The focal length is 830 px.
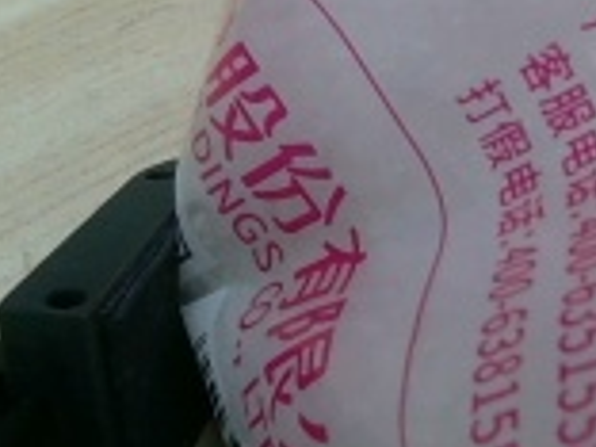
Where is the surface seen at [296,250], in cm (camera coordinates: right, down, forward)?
(0.0, 0.2, 7.7)

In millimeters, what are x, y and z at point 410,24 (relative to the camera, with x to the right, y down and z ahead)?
(9, -16, 68)

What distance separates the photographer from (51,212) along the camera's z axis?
11.8 centimetres

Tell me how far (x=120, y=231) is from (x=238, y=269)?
1.3 cm

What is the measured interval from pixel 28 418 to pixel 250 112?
0.102ft

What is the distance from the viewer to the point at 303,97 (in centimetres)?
7.4

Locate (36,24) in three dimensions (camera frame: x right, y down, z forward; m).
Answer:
(-0.037, -0.029, 0.132)

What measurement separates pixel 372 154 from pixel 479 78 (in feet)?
0.04

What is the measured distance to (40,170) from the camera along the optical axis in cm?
12.1

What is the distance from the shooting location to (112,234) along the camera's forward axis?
0.09 metres

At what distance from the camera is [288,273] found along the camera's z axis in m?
0.08

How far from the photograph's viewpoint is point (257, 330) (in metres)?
0.08

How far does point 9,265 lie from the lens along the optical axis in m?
0.12

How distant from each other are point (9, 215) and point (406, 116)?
0.07 metres

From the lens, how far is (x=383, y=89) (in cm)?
7.0

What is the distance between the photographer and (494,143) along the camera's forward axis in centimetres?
6.6

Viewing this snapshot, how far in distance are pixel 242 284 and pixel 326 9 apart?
26 millimetres
